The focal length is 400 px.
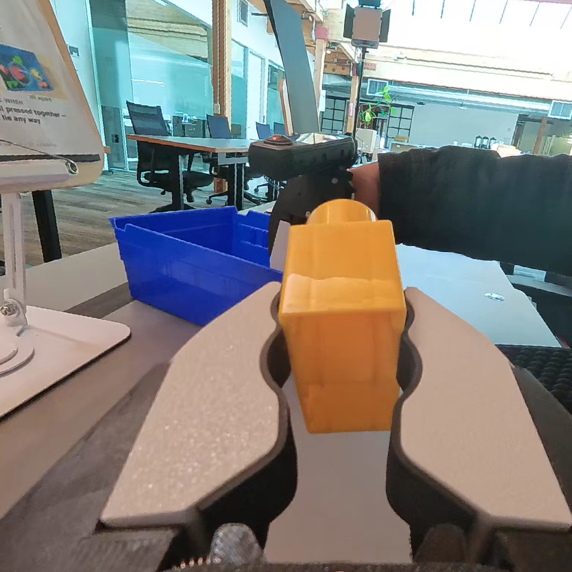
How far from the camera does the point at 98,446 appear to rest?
0.075 meters

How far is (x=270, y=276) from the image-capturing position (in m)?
0.394

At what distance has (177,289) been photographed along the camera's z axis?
497mm

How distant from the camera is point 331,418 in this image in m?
0.119

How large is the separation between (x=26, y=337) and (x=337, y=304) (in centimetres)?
43.7

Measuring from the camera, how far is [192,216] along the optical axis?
0.623m

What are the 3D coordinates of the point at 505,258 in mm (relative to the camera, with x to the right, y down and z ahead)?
(243, -28, 419)

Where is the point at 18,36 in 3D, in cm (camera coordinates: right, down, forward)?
(-22.7, -21.3, 41.5)

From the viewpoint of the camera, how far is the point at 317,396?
0.376 ft

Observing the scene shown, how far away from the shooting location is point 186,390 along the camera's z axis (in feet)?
0.285

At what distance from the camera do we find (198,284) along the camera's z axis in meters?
0.468

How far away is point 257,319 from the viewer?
0.356 ft

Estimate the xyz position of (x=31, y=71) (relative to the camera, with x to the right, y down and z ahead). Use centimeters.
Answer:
(-22.1, -18.7, 42.0)
